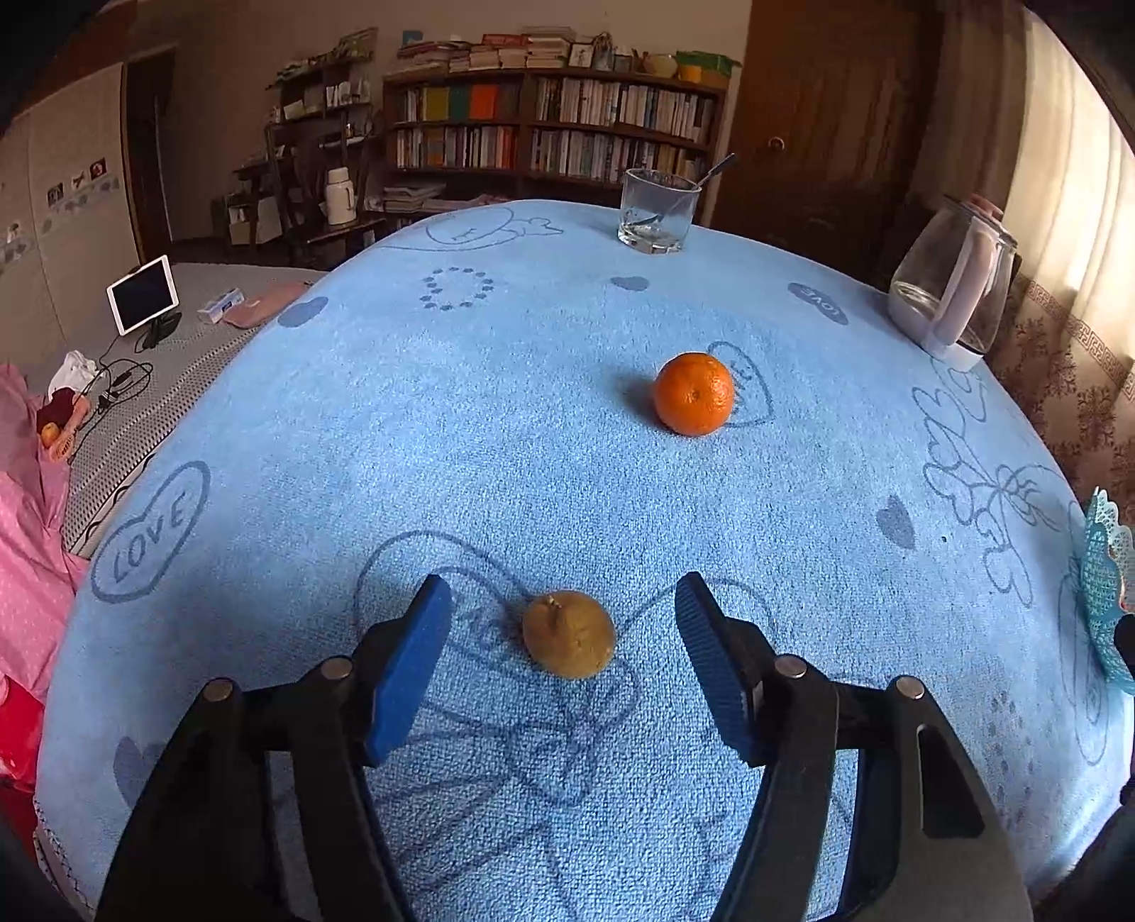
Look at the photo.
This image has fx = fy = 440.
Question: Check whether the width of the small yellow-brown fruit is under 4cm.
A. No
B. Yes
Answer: B

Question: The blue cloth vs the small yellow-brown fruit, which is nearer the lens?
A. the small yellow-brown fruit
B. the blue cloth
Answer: A

